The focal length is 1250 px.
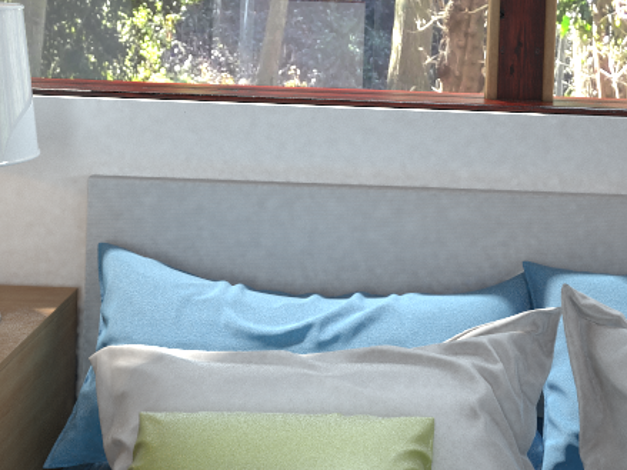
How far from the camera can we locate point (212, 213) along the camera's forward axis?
2608mm

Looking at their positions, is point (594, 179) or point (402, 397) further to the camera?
point (594, 179)

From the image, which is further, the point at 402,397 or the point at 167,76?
the point at 167,76

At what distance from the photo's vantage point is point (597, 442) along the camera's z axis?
213 centimetres

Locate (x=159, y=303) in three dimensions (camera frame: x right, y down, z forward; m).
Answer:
(-0.28, 0.12, 2.40)

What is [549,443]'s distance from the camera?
232 cm

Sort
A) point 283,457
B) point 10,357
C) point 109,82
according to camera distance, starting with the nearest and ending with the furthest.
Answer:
point 283,457, point 10,357, point 109,82

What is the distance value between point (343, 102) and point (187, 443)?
2.94 feet

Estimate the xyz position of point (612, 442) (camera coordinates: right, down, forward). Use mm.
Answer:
(491, 334, 2115)

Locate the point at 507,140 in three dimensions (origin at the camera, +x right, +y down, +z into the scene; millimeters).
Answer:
(401, -193, 2571)

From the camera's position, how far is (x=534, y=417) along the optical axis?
222cm

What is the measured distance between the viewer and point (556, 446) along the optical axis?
7.53 ft

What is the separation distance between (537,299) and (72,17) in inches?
45.8

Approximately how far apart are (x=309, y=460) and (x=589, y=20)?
1.23 metres

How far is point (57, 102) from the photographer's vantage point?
262 centimetres

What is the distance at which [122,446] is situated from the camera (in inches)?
84.3

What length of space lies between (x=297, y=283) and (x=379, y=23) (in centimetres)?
58

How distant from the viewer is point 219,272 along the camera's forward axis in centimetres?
263

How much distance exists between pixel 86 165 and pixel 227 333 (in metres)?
0.54

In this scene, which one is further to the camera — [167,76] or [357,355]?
[167,76]

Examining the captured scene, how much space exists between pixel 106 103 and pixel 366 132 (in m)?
0.54

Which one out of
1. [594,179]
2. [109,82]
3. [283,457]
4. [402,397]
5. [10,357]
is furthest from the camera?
[109,82]

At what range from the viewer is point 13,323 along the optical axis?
241cm
